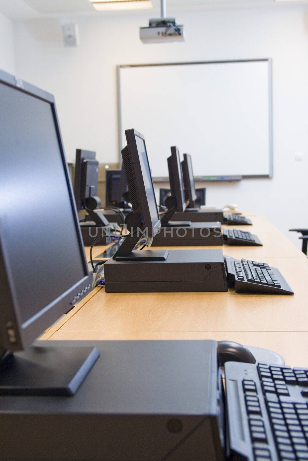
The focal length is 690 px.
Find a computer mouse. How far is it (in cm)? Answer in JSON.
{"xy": [233, 353], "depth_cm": 157.2}
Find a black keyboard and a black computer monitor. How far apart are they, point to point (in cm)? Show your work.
Black keyboard: pixel (255, 277), depth ~ 220.6 cm
Black computer monitor: pixel (138, 195), depth ~ 211.7 cm
Offset across the image ~ 45.3 cm
Depth offset = 220.6 - 211.7 = 8.9 cm
Total distance = sqrt(offset across the image**2 + depth offset**2) = sqrt(45.3**2 + 8.9**2) = 46.2 cm
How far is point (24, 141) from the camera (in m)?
1.425
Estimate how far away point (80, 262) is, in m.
1.576
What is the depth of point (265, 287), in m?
2.148
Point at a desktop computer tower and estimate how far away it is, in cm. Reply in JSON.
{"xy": [167, 273], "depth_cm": 218.0}
